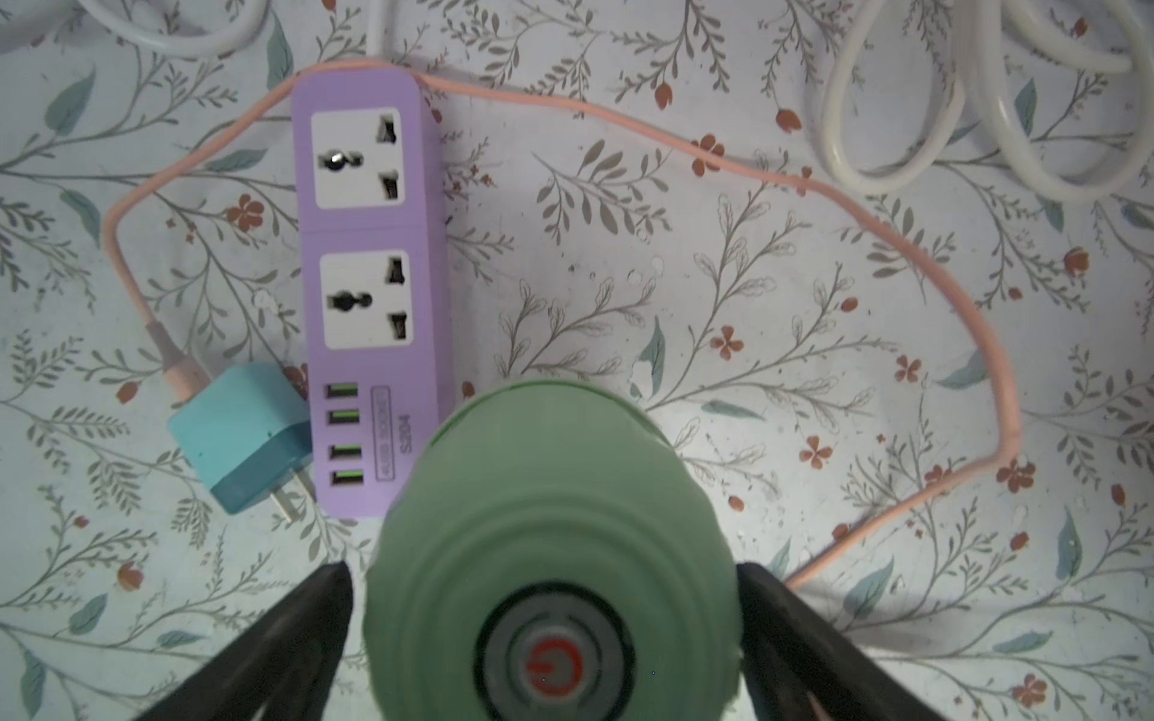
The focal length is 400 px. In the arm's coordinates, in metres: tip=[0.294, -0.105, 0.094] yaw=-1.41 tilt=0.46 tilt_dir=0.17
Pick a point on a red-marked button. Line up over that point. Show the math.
Red-marked button: at (554, 662)
Going straight down, the gripper lands at: (549, 585)
Gap right in the image ≈ 0.001 m
Gap up in the image ≈ 0.004 m
Image right, in the arm's axes = (cos(yaw), sin(yaw)) = (cos(-1.41), sin(-1.41)) = (0.160, -0.987)
Image up, in the arm's axes = (-sin(yaw), cos(yaw)) = (0.987, 0.160)
Move = gap right × image right + gap up × image up = 0.001 × (0.160, -0.987) + 0.004 × (0.987, 0.160) = (0.004, 0.000) m
Target = tip + move = (0.294, -0.105) + (0.004, 0.000) = (0.298, -0.105) m
Distance to move = √(0.004² + 0.000²) = 0.004 m
Lined up to begin with (within 0.02 m)? 0.004 < 0.02, so yes
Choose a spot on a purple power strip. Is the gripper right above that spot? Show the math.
Purple power strip: at (368, 250)
Going straight down, the gripper lands at: (549, 585)
Gap right in the image ≈ -0.066 m
Gap up in the image ≈ 0.087 m
Image right, in the arm's axes = (cos(yaw), sin(yaw)) = (cos(-1.41), sin(-1.41)) = (0.160, -0.987)
Image up, in the arm's axes = (-sin(yaw), cos(yaw)) = (0.987, 0.160)
Move = gap right × image right + gap up × image up = -0.066 × (0.160, -0.987) + 0.087 × (0.987, 0.160) = (0.075, 0.079) m
Target = tip + move = (0.294, -0.105) + (0.075, 0.079) = (0.369, -0.026) m
Distance to move = √(0.075² + 0.079²) = 0.109 m
Lined up (within 0.02 m)? 0.109 ≥ 0.02, so no
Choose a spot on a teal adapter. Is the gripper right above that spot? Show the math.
Teal adapter: at (241, 437)
Going straight down, the gripper lands at: (549, 585)
Gap right in the image ≈ -0.120 m
Gap up in the image ≈ 0.022 m
Image right, in the arm's axes = (cos(yaw), sin(yaw)) = (cos(-1.41), sin(-1.41)) = (0.160, -0.987)
Image up, in the arm's axes = (-sin(yaw), cos(yaw)) = (0.987, 0.160)
Move = gap right × image right + gap up × image up = -0.120 × (0.160, -0.987) + 0.022 × (0.987, 0.160) = (0.003, 0.122) m
Target = tip + move = (0.294, -0.105) + (0.003, 0.122) = (0.297, 0.017) m
Distance to move = √(0.003² + 0.122²) = 0.122 m
Lined up (within 0.02 m)? 0.122 ≥ 0.02, so no
